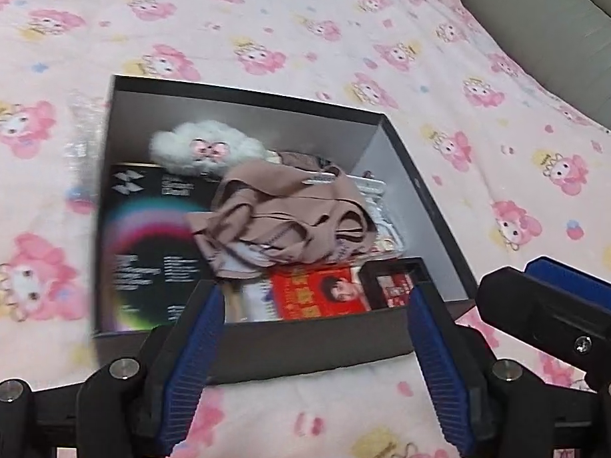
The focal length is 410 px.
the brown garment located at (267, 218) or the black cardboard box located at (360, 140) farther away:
The black cardboard box
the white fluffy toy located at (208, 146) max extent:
11 cm
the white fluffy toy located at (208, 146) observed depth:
36 cm
